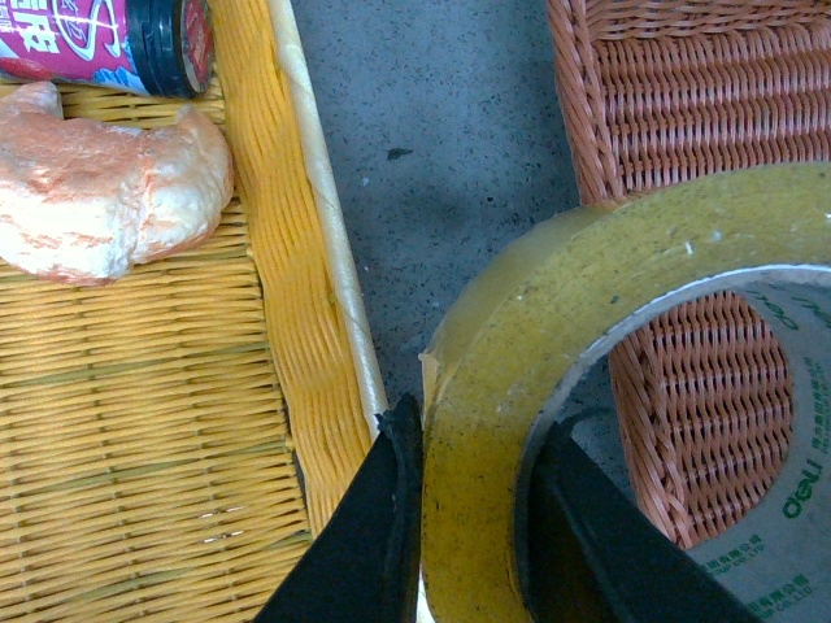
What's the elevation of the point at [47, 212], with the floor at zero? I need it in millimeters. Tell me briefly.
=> It's 52 millimetres up.
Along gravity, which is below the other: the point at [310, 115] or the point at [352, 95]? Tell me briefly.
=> It's the point at [352, 95].
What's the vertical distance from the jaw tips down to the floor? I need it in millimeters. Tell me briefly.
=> The tips are 147 millimetres up.
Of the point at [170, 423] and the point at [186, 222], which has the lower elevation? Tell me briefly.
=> It's the point at [170, 423].
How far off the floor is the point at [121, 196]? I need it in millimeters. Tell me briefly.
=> Its height is 49 millimetres.
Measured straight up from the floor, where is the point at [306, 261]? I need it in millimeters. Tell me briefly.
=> It's 47 millimetres up.
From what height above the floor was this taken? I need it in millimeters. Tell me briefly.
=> It's 246 millimetres up.
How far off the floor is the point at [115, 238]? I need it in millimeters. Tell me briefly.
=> Its height is 46 millimetres.
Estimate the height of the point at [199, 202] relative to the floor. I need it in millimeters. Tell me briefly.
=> Its height is 40 millimetres.
